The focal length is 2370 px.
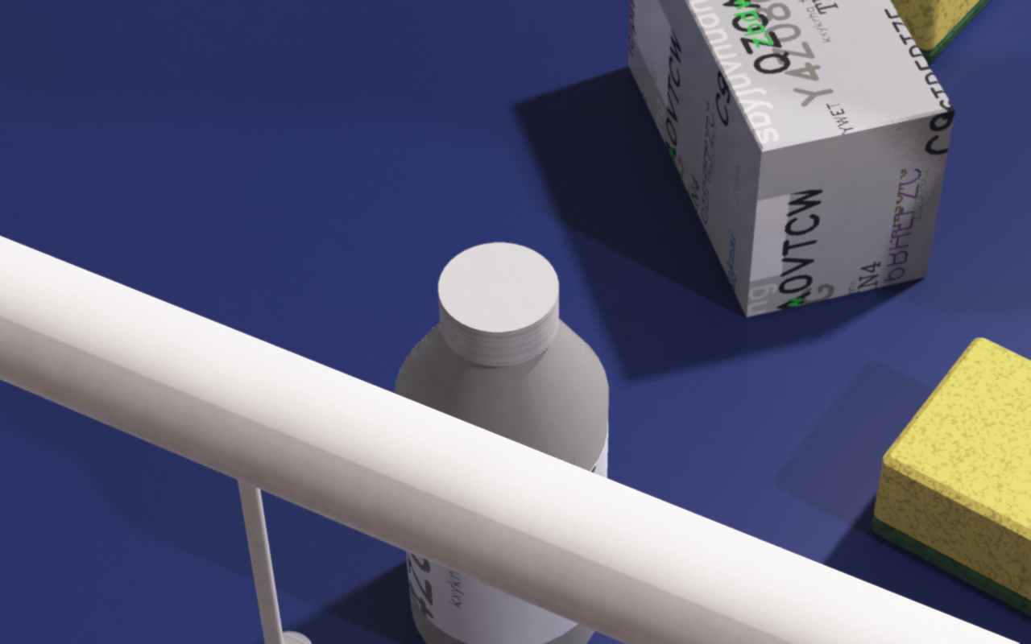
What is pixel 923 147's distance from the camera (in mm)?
723

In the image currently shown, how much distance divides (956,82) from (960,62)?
1.1 cm

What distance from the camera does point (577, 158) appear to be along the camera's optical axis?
0.81 m

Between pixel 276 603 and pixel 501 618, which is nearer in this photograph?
pixel 276 603

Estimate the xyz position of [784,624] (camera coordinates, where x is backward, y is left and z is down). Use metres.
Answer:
(-0.394, -0.045, 0.050)

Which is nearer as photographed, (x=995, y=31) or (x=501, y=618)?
(x=501, y=618)

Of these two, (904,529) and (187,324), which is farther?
(904,529)

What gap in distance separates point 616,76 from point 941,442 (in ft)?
0.71

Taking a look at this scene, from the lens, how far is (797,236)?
0.74m

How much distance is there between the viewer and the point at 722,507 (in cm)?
71.1

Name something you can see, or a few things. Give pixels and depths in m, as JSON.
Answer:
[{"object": "box", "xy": [798, 139], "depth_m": 0.706}]

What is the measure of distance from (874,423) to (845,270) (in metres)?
0.05

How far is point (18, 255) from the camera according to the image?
0.45 meters

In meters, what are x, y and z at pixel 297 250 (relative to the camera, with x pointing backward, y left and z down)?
(-0.783, 0.072, -0.024)

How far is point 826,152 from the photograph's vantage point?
712 mm

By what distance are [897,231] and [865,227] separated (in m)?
0.01

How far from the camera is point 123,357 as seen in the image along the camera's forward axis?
1.426ft

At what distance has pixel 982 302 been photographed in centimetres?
76.4
